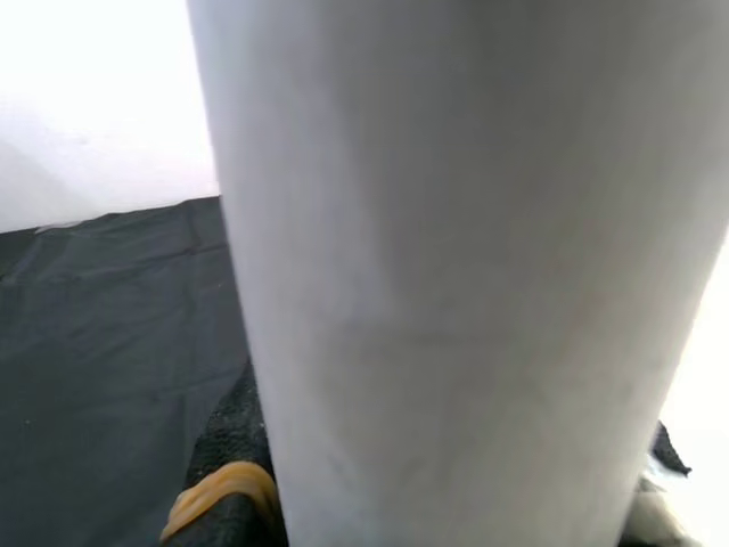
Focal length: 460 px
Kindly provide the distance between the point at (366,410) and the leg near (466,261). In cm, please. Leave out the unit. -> 2.3
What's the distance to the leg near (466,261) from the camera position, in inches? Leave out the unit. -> 2.0
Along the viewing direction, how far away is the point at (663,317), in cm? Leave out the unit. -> 5.3
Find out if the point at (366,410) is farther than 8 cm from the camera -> no
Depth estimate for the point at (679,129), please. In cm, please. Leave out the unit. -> 4.4
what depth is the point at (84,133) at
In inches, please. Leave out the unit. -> 25.2
